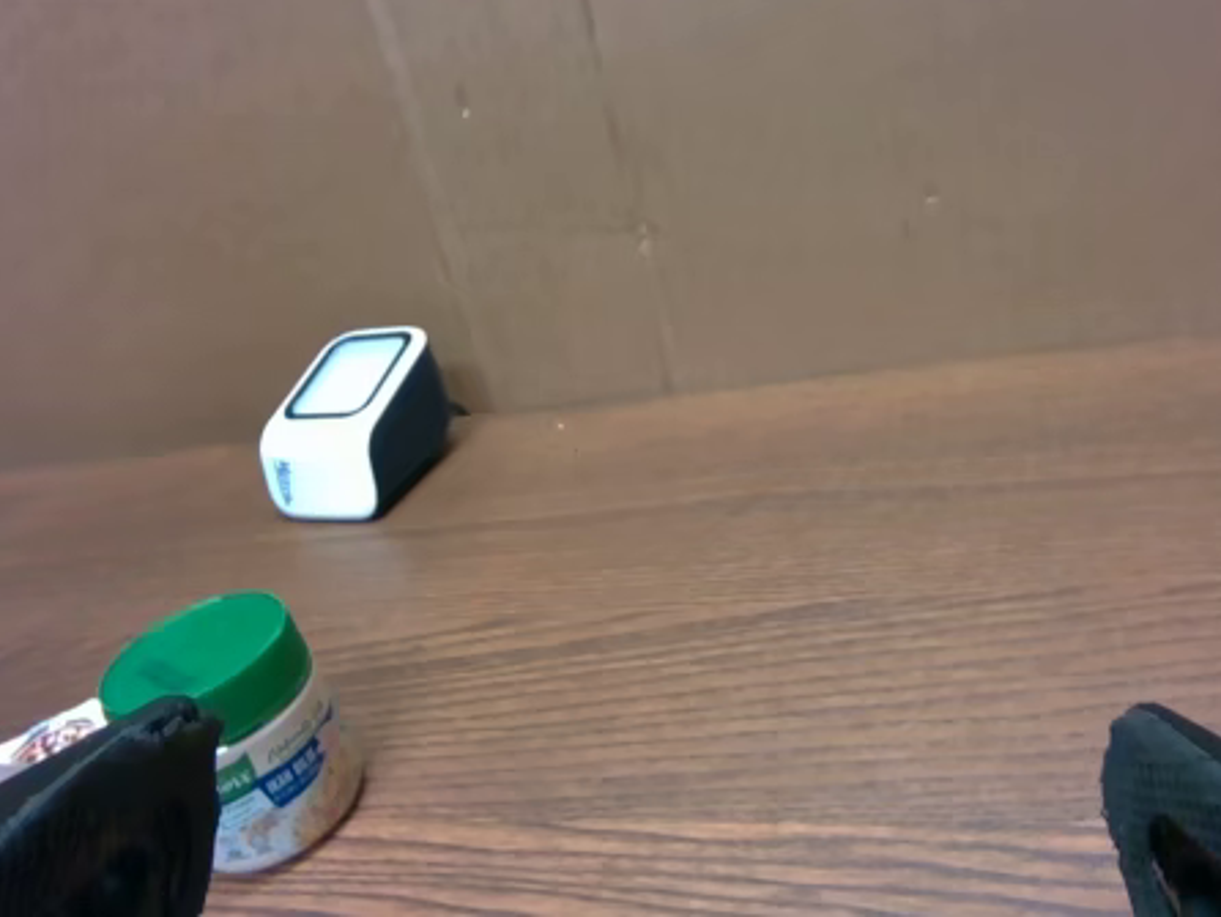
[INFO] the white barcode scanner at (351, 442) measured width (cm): 14.1
